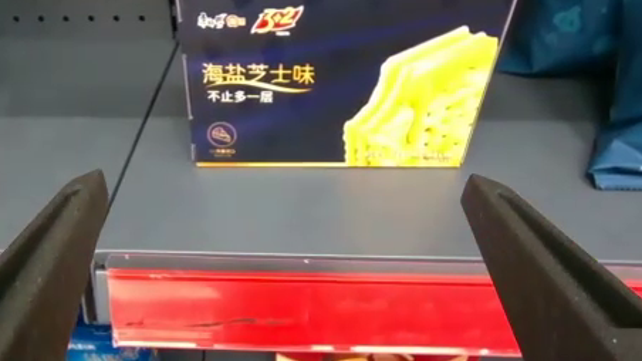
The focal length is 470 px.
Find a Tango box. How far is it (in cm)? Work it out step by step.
Position in the image: (340, 54)
Opposite edges: (185, 66), (493, 66)
Size in the image = 493 - 185 = 308 px
Physical size ≈ 16.9 cm
Depth = focal length × physical size / size in the image = 470 × 16.9 / 308 = 25.8 cm
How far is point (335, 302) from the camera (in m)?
0.23
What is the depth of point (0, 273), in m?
0.09
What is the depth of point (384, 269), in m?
0.23
